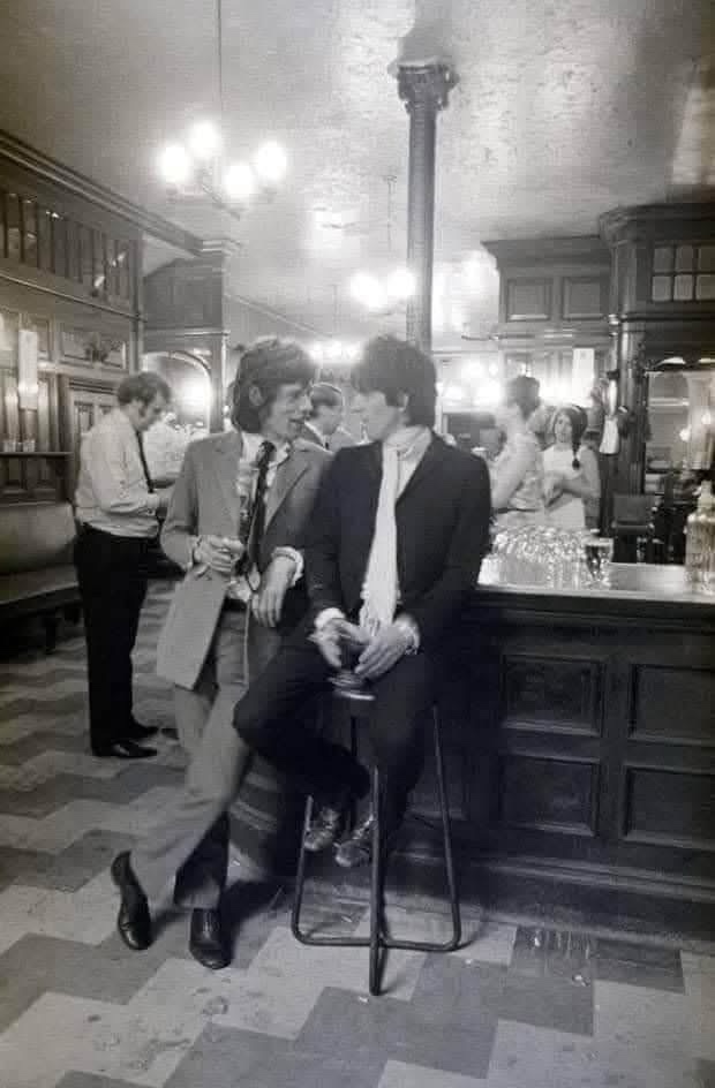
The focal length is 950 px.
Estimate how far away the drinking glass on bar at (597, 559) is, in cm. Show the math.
Edges: (598, 535), (598, 586)
Real span ≈ 17.4 cm
Span in pixels = 586 - 535 = 51 px
Depth = focal length * real span / span in pixels = 950 * 17.4 / 51 = 324.1 cm
